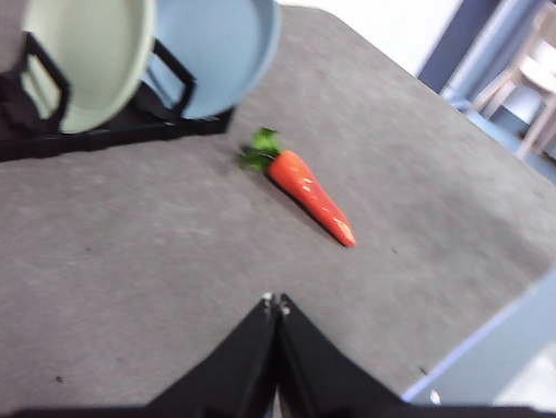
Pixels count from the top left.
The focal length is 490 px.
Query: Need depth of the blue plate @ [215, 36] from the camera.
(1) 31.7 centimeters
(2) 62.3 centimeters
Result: 2
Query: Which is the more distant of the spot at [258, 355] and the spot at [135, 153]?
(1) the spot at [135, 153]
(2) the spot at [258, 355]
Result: 1
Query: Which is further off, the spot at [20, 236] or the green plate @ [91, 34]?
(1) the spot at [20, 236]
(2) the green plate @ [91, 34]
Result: 2
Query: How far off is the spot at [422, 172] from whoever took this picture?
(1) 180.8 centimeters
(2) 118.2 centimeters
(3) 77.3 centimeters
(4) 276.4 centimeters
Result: 3
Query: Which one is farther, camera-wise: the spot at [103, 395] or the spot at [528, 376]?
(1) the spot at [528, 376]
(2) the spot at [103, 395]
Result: 1
